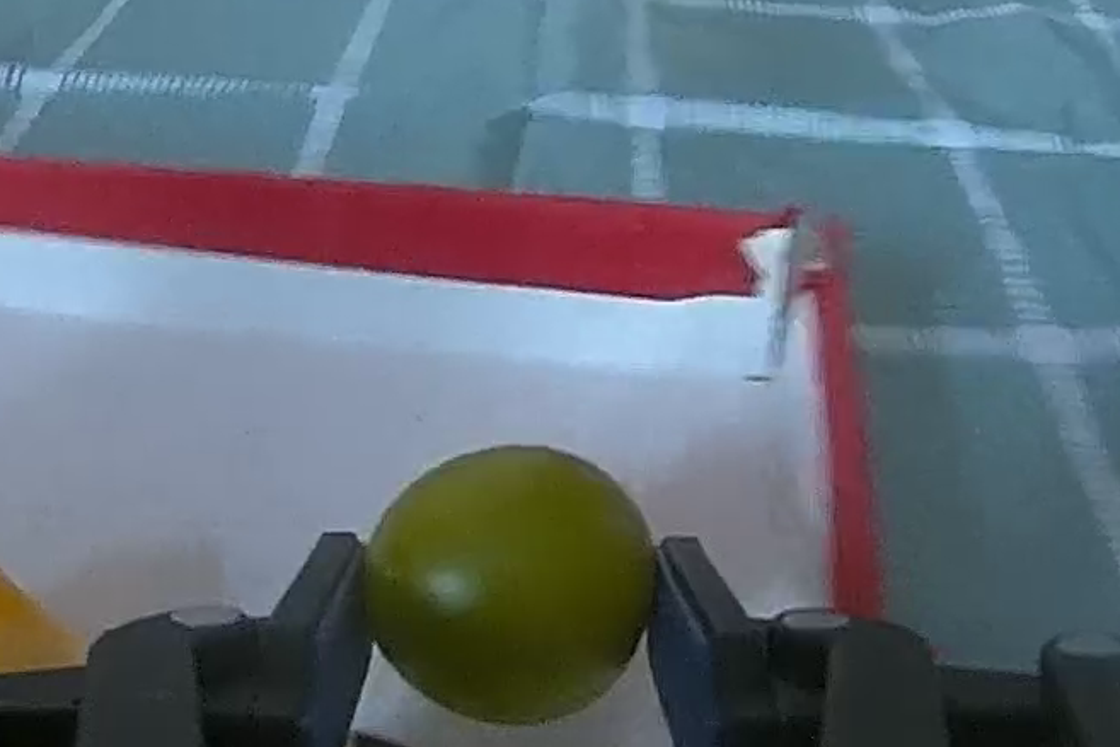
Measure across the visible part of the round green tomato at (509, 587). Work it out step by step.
Actual size: about 2.9 cm
Opposite edges: (509, 447), (509, 723)
Apparent size = 723 - 447 = 276 px
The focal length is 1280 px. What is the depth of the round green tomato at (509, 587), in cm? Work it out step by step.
Depth = focal length * actual size / apparent size = 1280 * 2.9 / 276 = 13.4 cm
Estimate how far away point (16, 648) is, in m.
0.160
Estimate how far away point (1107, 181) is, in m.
0.342
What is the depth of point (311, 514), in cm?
21.3
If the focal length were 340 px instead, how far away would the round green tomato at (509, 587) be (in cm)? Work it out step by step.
Depth = focal length * actual size / apparent size = 340 * 2.9 / 276 = 3.6 cm
